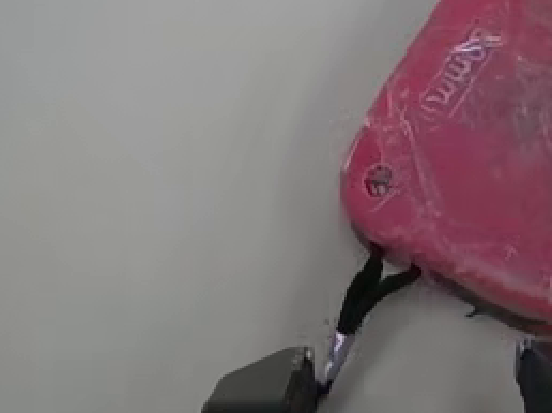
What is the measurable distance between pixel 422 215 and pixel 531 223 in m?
0.02

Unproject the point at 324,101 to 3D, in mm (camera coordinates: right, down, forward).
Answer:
(9, -19, 155)

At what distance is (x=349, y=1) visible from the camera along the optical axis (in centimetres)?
16.3

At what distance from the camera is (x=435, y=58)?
133 millimetres

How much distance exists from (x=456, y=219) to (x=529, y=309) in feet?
0.06

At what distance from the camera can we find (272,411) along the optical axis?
2.99 inches

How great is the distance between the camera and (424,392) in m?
0.13

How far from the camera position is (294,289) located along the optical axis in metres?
0.14

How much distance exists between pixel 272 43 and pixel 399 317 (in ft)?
0.19

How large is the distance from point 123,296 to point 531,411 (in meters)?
0.07

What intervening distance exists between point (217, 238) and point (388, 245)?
0.109ft

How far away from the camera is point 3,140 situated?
0.16 m

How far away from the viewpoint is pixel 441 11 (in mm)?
136

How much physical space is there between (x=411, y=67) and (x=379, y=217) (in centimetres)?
2.5

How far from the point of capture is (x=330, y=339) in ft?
0.44

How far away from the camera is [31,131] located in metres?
0.16

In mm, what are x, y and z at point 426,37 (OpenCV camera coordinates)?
(24, -26, 135)

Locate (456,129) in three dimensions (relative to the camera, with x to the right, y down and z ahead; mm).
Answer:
(27, -12, 128)
